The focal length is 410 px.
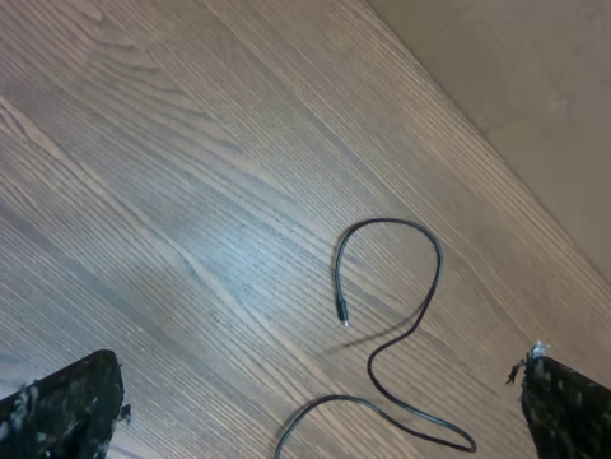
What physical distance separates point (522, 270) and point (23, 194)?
1.949ft

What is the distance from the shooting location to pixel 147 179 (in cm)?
42.1

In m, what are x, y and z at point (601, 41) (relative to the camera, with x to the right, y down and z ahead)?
(0.279, -0.177, 0.371)

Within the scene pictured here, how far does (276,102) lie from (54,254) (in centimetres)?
27.0

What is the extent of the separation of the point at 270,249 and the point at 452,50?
322 mm

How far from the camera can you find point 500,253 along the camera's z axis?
55.3 centimetres

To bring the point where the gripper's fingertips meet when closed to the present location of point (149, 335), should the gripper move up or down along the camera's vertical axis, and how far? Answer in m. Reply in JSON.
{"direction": "down", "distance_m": 0.070}

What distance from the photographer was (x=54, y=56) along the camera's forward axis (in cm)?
40.2

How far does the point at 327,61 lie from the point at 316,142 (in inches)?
3.94

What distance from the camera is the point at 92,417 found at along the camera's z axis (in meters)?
0.09

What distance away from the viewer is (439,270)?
51.8cm

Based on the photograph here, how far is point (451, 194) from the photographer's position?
534 millimetres

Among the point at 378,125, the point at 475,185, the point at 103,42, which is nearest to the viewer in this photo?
the point at 103,42

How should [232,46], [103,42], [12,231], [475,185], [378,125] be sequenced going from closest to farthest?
[12,231] → [103,42] → [232,46] → [378,125] → [475,185]

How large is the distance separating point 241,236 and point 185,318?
0.10m

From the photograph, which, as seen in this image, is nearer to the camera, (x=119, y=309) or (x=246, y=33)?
(x=119, y=309)

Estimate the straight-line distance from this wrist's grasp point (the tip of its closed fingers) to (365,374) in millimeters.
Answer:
411

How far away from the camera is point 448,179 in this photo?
53.4cm

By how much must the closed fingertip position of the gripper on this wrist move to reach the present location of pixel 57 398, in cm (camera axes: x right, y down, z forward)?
(-4.9, -0.3, -1.8)

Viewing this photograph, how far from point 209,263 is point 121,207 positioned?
0.329 ft

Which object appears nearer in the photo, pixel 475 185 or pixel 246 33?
pixel 246 33

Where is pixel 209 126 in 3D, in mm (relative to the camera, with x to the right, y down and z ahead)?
(-101, -108, 443)

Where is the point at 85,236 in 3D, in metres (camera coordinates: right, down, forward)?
(-0.207, 0.007, 0.400)

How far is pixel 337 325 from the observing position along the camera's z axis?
472 mm

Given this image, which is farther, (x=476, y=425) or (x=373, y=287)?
(x=476, y=425)

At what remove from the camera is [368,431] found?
0.47m

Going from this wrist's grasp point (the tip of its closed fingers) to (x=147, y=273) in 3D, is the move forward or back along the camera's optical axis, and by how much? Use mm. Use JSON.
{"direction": "forward", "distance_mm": 319}
